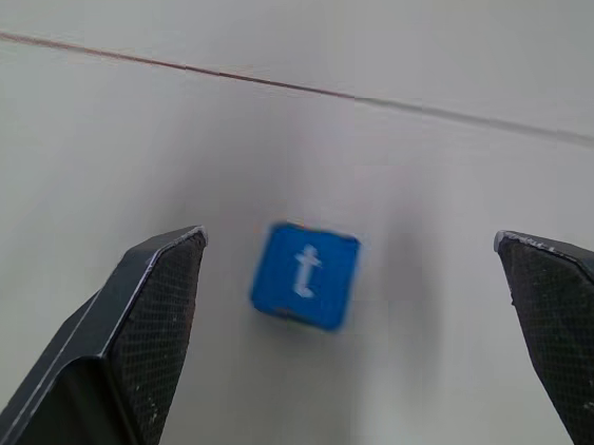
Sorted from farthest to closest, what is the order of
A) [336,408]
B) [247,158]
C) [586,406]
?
1. [247,158]
2. [336,408]
3. [586,406]

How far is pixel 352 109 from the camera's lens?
18.3 cm

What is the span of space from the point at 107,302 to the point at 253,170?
0.107m

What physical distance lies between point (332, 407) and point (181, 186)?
95mm

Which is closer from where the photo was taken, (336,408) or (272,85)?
(336,408)

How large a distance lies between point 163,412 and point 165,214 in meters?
0.091

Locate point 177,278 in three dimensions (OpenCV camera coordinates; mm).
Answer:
(-24, 11, 82)

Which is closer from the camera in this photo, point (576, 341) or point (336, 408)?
point (576, 341)

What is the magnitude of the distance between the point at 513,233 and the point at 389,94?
0.356 ft

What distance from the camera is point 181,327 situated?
8.4cm

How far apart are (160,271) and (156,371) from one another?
17 millimetres

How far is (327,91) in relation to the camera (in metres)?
0.187

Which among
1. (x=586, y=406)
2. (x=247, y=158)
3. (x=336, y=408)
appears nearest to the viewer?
(x=586, y=406)

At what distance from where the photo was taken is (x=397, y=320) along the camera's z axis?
0.140 metres

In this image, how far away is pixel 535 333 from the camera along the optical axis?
86 millimetres

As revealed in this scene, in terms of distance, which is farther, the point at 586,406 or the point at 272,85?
the point at 272,85

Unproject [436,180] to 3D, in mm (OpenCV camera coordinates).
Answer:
(55, -17, 166)

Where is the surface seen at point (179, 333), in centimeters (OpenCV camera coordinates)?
(-2.3, 2.2, 8.2)

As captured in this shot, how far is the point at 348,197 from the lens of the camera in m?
0.160

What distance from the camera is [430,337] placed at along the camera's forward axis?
138 millimetres

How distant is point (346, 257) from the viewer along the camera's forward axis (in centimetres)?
13.3

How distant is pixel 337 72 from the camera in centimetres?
19.2

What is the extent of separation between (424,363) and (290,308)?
0.158ft
